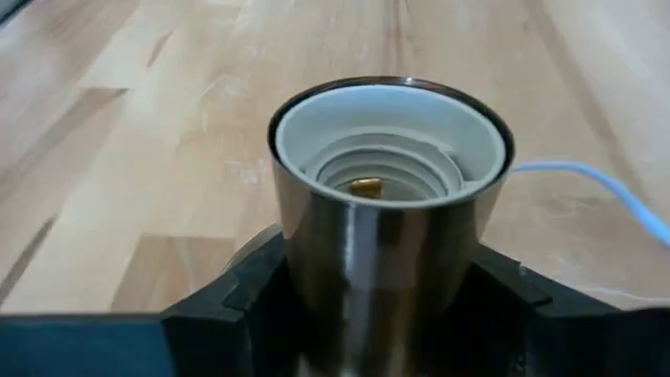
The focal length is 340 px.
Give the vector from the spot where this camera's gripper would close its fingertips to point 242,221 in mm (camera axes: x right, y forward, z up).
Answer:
(-52, 45, 4)

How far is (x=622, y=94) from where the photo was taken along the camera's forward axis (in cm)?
19.5

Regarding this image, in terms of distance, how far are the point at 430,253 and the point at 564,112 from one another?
0.18 meters

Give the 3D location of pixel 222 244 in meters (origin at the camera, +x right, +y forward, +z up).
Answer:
(-0.048, 0.147, -0.024)

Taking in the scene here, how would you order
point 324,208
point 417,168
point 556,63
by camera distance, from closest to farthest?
point 324,208, point 417,168, point 556,63

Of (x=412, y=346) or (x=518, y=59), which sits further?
(x=518, y=59)

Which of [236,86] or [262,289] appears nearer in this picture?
[262,289]

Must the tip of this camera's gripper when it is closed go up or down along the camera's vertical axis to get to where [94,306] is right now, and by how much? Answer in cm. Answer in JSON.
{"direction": "down", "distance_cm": 2.7}

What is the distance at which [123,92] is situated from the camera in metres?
0.21

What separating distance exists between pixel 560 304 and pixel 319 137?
0.05 m

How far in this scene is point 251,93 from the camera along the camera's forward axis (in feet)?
0.68

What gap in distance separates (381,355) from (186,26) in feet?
0.91

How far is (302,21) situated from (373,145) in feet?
0.72

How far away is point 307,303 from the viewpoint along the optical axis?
0.07 metres

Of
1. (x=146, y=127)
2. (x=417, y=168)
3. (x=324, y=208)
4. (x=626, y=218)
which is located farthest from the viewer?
(x=146, y=127)

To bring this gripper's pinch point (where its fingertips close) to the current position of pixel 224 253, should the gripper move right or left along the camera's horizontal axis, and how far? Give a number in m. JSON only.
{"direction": "left", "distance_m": 0.057}

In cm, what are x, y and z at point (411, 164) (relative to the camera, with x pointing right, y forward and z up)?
(1.8, 7.7, 0.6)

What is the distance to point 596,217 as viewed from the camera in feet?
0.49

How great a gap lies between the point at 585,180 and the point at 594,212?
0.02m

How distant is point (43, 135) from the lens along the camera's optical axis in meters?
0.19

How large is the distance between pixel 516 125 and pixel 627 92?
7.6cm

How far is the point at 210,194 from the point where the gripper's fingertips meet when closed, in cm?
9.0

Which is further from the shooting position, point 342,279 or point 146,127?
point 146,127

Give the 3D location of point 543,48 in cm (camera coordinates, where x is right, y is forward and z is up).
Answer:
(14.0, 22.6, 9.4)

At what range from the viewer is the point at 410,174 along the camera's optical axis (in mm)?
78

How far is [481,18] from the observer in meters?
0.25

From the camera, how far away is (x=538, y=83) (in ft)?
0.67
